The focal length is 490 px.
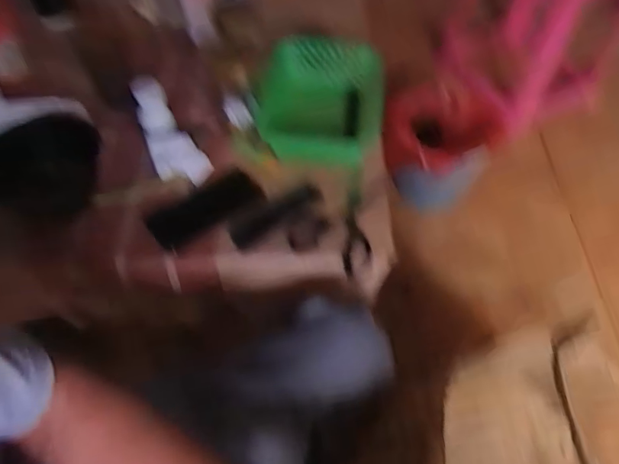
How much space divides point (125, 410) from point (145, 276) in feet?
1.053

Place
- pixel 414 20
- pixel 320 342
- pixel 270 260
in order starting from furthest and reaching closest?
pixel 414 20 > pixel 270 260 > pixel 320 342

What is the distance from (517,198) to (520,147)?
0.134 metres

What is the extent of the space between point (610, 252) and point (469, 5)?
34.73 inches

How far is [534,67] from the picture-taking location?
48.79 inches

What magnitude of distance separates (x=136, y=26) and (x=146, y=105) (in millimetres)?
363

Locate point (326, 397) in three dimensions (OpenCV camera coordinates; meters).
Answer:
(0.017, 0.169, 0.502)

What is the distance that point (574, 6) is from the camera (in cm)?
120.0

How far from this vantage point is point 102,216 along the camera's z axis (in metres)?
0.726

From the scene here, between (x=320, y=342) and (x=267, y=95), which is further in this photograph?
(x=267, y=95)

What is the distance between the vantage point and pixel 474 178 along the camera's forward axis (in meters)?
1.234

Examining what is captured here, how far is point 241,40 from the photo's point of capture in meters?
0.796

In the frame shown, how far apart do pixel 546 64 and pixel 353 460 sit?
111.9 centimetres

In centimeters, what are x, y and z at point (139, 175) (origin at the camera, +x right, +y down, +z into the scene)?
(-26.0, -8.6, 74.9)

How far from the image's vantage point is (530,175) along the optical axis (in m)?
1.206

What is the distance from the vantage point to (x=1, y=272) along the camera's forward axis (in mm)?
678

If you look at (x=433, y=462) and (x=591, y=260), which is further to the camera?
(x=591, y=260)

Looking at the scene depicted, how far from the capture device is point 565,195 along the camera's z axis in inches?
46.53

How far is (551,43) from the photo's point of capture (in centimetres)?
121.5

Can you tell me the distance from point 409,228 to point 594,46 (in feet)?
2.286

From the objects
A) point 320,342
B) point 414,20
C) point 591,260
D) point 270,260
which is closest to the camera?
point 320,342

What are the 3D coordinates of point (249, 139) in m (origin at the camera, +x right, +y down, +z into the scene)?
(-0.094, -0.144, 0.762)
